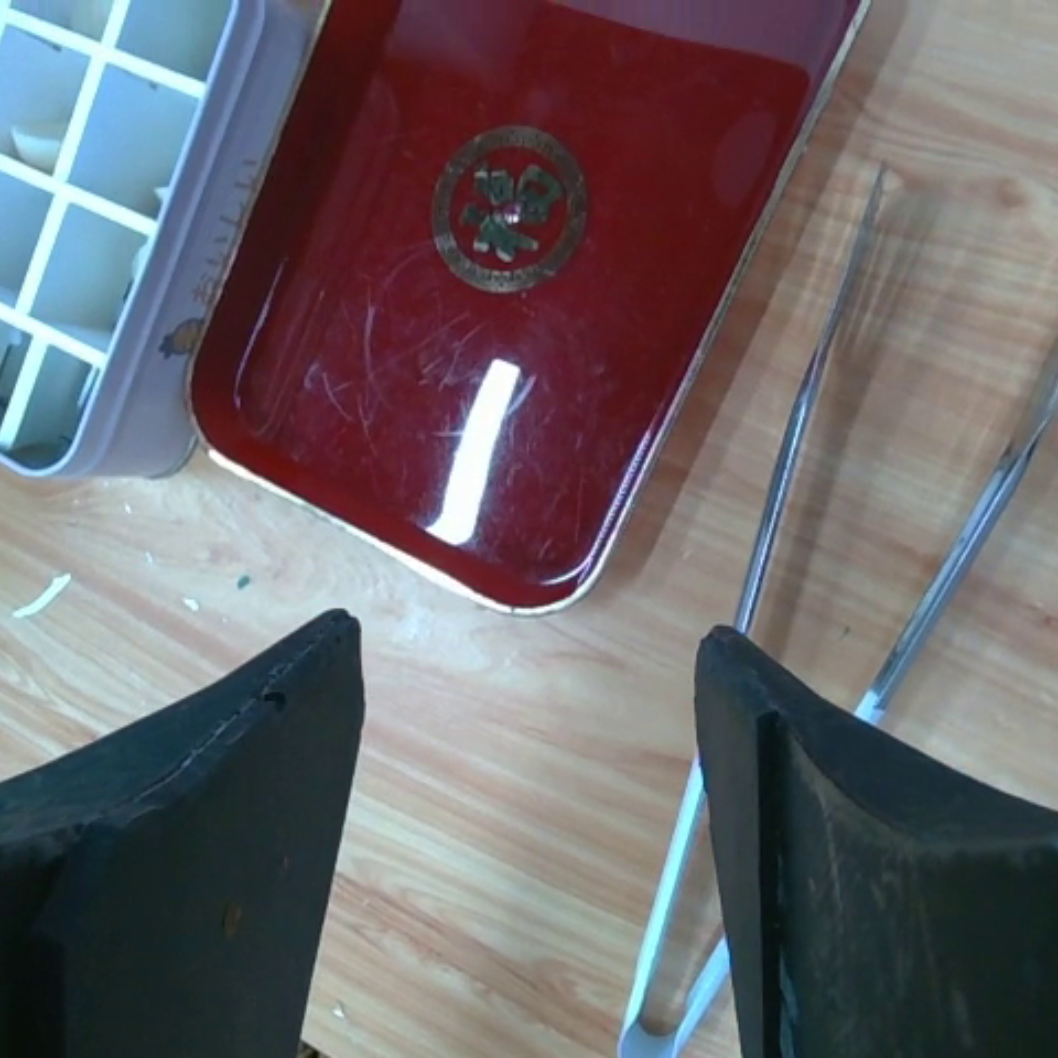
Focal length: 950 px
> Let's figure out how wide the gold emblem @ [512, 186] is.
Just about 54 millimeters.
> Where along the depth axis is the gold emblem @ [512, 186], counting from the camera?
The depth is 319 millimeters.
